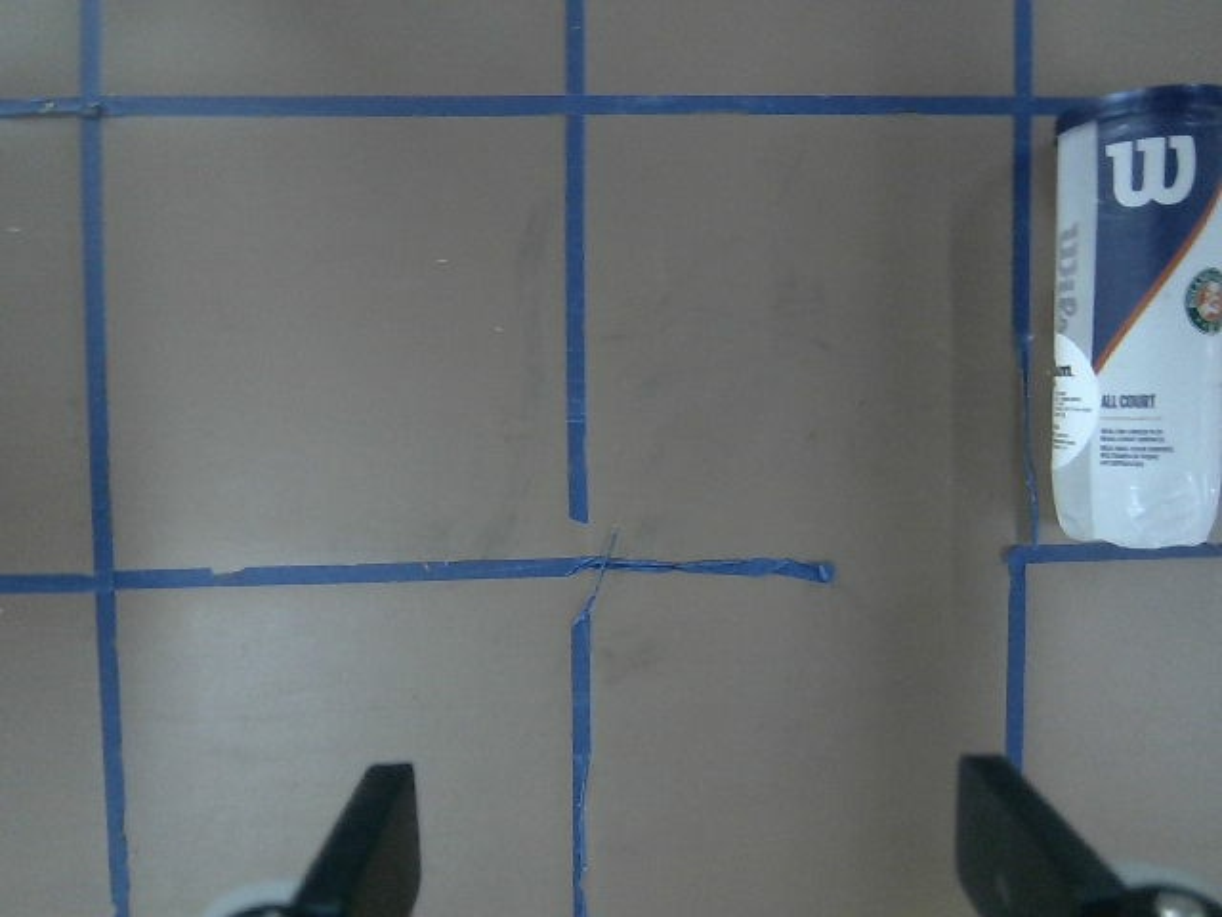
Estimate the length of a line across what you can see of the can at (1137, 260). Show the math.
Actual size: about 21.2 cm
Edges: (1137, 90), (1137, 547)
Apparent size = 547 - 90 = 457 px
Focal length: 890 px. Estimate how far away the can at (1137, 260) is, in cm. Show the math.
Depth = focal length * actual size / apparent size = 890 * 21.2 / 457 = 41.3 cm
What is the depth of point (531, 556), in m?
0.471
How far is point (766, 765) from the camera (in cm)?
48.4
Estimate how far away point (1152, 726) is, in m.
0.495
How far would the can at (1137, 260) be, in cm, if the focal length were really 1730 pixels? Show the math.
Depth = focal length * actual size / apparent size = 1730 * 21.2 / 457 = 80.3 cm
